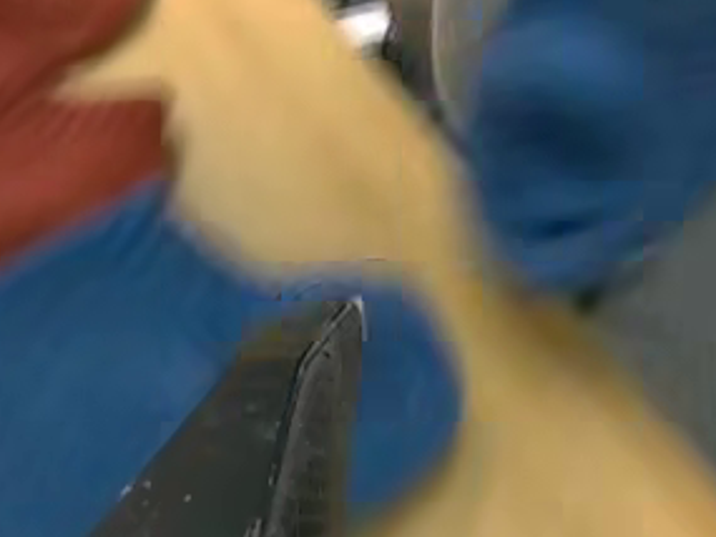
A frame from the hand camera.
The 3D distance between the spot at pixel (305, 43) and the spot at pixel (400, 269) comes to 7.9 centimeters.
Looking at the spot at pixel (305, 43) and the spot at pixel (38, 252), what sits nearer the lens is the spot at pixel (38, 252).
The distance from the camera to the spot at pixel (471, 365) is 20.0 centimeters.
